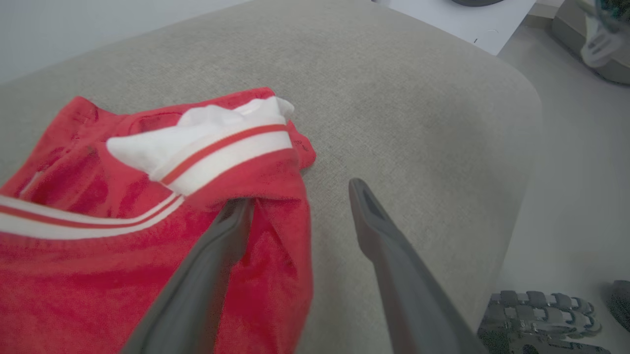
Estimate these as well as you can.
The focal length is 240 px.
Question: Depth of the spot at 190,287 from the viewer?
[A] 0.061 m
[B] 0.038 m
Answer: [A]

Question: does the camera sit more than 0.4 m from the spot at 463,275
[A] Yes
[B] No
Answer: [B]

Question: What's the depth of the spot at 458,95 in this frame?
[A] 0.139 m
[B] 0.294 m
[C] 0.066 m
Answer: [B]

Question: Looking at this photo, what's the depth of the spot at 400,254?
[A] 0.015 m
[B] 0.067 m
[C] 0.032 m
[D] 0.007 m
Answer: [B]

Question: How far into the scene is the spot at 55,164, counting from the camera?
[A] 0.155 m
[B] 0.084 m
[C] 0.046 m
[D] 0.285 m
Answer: [A]

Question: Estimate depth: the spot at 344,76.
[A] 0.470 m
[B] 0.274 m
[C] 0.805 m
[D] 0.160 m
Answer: [B]

